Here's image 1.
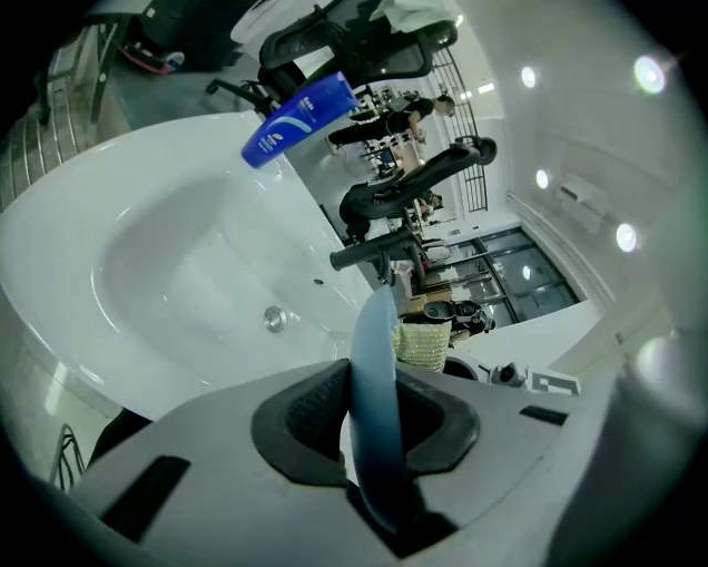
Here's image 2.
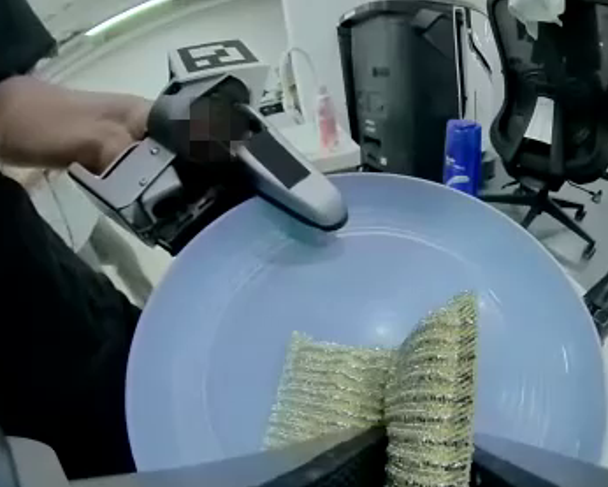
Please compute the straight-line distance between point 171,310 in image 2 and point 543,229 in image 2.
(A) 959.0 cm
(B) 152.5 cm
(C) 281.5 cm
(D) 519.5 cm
B
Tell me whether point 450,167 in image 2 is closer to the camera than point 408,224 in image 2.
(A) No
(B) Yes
A
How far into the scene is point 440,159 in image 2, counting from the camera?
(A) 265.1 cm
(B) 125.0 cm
B
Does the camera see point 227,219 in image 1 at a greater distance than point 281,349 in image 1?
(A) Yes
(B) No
B
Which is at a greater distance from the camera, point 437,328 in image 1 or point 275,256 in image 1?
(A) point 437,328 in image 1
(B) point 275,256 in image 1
B
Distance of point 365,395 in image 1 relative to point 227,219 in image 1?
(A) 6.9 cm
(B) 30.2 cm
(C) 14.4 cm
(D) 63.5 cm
B
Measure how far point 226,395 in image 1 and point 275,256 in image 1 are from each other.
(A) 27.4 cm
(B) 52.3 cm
A
